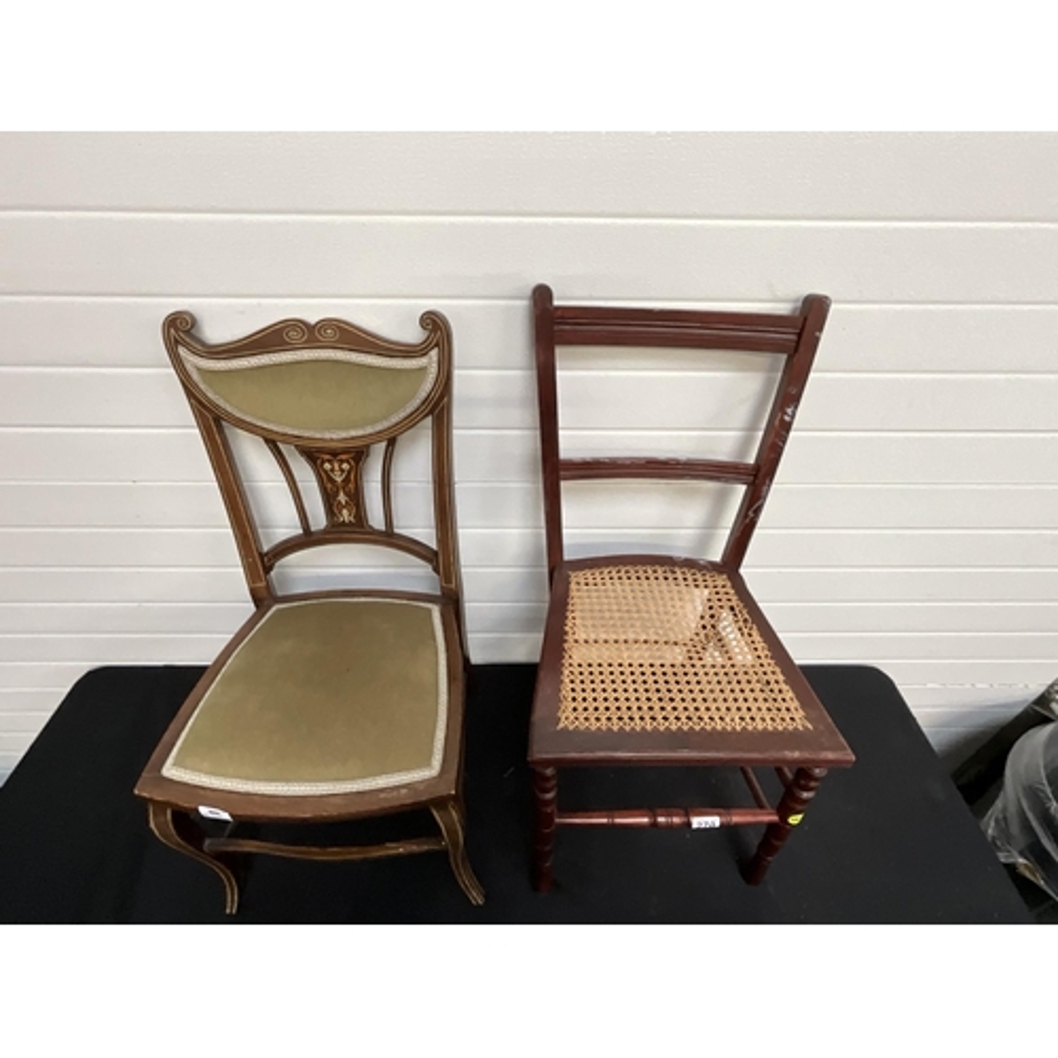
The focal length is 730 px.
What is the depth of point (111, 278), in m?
0.92
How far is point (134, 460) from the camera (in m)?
1.07
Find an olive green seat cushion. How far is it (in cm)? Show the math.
Pixel: (324, 703)
Edges: (163, 769), (445, 657)
Size in pixels = √((445 − 163)² + (769 − 657)²) = 303 px
True size ≈ 39.1 cm
Depth = focal length × true size ÷ size in pixels = 730 × 39.1 ÷ 303 = 94.2 cm
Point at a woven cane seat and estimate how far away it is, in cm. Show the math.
Pixel: (667, 654)
Edges: (566, 625), (796, 699)
Size in pixels = √((796 − 566)² + (699 − 625)²) = 242 px
True size ≈ 32.2 cm
Depth = focal length × true size ÷ size in pixels = 730 × 32.2 ÷ 242 = 97.1 cm
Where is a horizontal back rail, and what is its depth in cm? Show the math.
Pixel: (659, 470)
Edges: (559, 468), (756, 470)
Size in pixels = √((756 − 559)² + (470 − 468)²) = 197 px
True size ≈ 27.5 cm
Depth = focal length × true size ÷ size in pixels = 730 × 27.5 ÷ 197 = 101.9 cm
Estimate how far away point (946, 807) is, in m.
1.22
